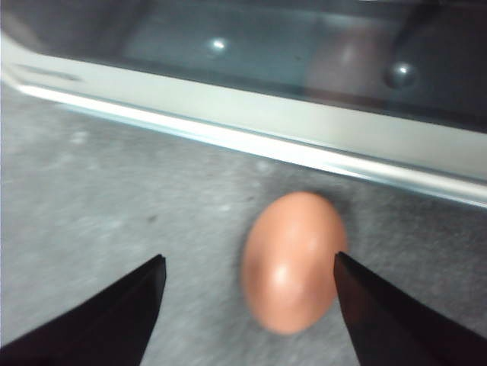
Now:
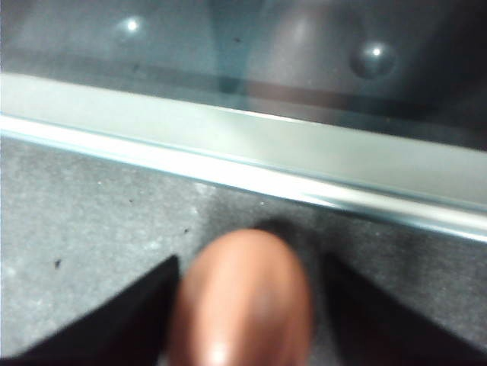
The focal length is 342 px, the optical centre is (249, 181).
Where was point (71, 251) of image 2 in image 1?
[163, 210]
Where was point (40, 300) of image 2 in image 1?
[140, 245]
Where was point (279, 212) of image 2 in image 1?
[322, 187]
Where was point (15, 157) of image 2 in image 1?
[119, 140]
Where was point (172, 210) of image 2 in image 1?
[240, 183]
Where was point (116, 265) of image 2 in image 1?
[197, 221]
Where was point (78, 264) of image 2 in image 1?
[168, 219]
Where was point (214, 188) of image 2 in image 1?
[272, 168]
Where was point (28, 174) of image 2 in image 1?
[129, 153]
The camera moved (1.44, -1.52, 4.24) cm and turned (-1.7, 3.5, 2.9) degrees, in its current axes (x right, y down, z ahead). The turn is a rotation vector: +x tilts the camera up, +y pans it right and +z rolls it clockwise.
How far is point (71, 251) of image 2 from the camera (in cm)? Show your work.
Match in image 1: (163, 210)
Lens distortion: small
Corrected for the turn = (163, 210) rotated by (1.7, -3.5, -2.9) degrees = (142, 205)
Shift in x = 142 - 71 = 71 px
Pixels from centre = 142 - 249 = -107 px
Depth = (focal length × move right - pixels from centre × move ahead) / shift = (342 × 1.44 - (-107) × 4.24) / 71 = (492.48 - (-453.68)) / 71 = 946.16 / 71 = 13.3 cm
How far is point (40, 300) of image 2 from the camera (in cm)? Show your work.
Match in image 1: (140, 245)
Lens distortion: small
Corrected for the turn = (140, 245) rotated by (1.7, -3.5, -2.9) degrees = (120, 242)
Shift in x = 120 - 40 = 80 px
Pixels from centre = 120 - 249 = -129 px
Depth = (focal length × move right - pixels from centre × move ahead) / shift = (342 × 1.44 - (-129) × 4.24) / 80 = (492.48 - (-546.96)) / 80 = 1039.44 / 80 = 13.0 cm
